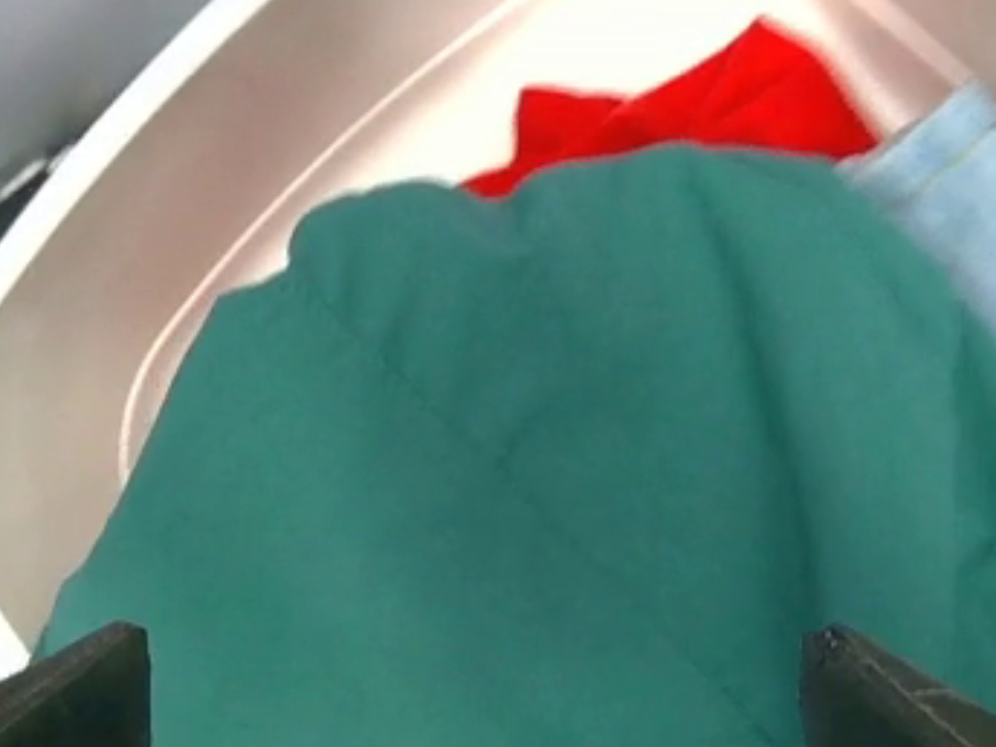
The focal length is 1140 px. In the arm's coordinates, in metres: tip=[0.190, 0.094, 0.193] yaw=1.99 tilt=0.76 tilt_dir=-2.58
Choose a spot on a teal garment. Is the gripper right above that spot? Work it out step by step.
Teal garment: pixel (502, 499)
Where the gripper would land: (549, 544)
Gap right in the picture ≈ -0.009 m
Gap up in the picture ≈ 0.009 m
Picture right, in the arm's axes = (cos(yaw), sin(yaw)) = (cos(1.99), sin(1.99)) = (-0.407, 0.913)
Picture up, in the arm's axes = (-sin(yaw), cos(yaw)) = (-0.913, -0.407)
Move = gap right × picture right + gap up × picture up = -0.009 × (-0.407, 0.913) + 0.009 × (-0.913, -0.407) = (-0.005, -0.012) m
Goal = tip + move = (0.190, 0.094) + (-0.005, -0.012) = (0.185, 0.082) m
Distance to move = √((-0.005)² + (-0.012)²) = 0.013 m
Lined up (within 0.02 m)? 0.013 < 0.02, so yes
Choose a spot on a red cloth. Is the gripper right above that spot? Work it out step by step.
Red cloth: pixel (760, 94)
Where the gripper would land: (549, 544)
Gap right in the picture ≈ 0.046 m
Gap up in the picture ≈ 0.103 m
Picture right, in the arm's axes = (cos(yaw), sin(yaw)) = (cos(1.99), sin(1.99)) = (-0.407, 0.913)
Picture up, in the arm's axes = (-sin(yaw), cos(yaw)) = (-0.913, -0.407)
Move = gap right × picture right + gap up × picture up = 0.046 × (-0.407, 0.913) + 0.103 × (-0.913, -0.407) = (-0.113, 0.000) m
Goal = tip + move = (0.190, 0.094) + (-0.113, 0.000) = (0.077, 0.094) m
Distance to move = √((-0.113)² + 0.000²) = 0.113 m
Lined up (within 0.02 m)? 0.113 ≥ 0.02, so no
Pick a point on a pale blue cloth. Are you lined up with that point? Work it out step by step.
Pale blue cloth: pixel (959, 180)
Where the gripper would land: (549, 544)
Gap right in the picture ≈ 0.085 m
Gap up in the picture ≈ 0.075 m
Picture right, in the arm's axes = (cos(yaw), sin(yaw)) = (cos(1.99), sin(1.99)) = (-0.407, 0.913)
Picture up, in the arm's axes = (-sin(yaw), cos(yaw)) = (-0.913, -0.407)
Move = gap right × picture right + gap up × picture up = 0.085 × (-0.407, 0.913) + 0.075 × (-0.913, -0.407) = (-0.103, 0.047) m
Goal = tip + move = (0.190, 0.094) + (-0.103, 0.047) = (0.087, 0.141) m
Distance to move = √((-0.103)² + 0.047²) = 0.113 m
Lined up (within 0.02 m)? 0.113 ≥ 0.02, so no
